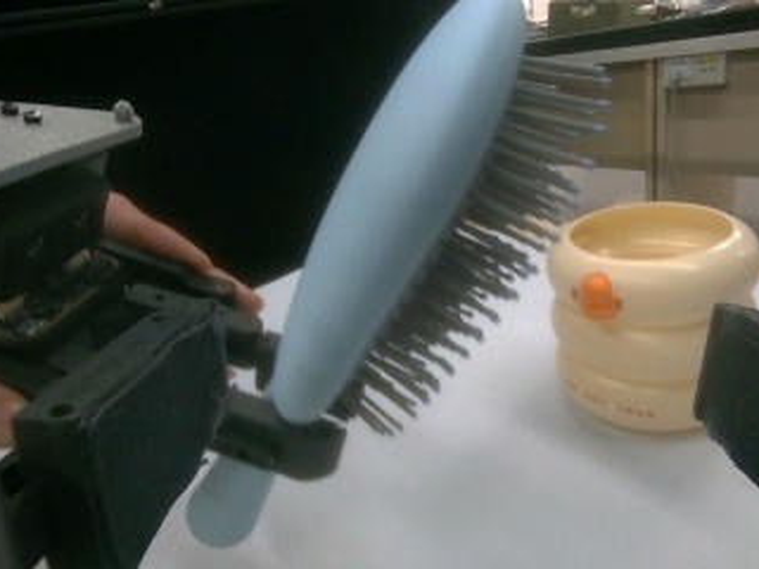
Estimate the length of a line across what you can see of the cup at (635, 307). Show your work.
Real size ≈ 12.9 cm
Opposite edges: (593, 414), (678, 203)
Size in the image = sqrt((678 - 593)^2 + (414 - 203)^2) = 227 px
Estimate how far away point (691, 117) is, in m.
1.639
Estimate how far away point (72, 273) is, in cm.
16.5
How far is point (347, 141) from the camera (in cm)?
145.8
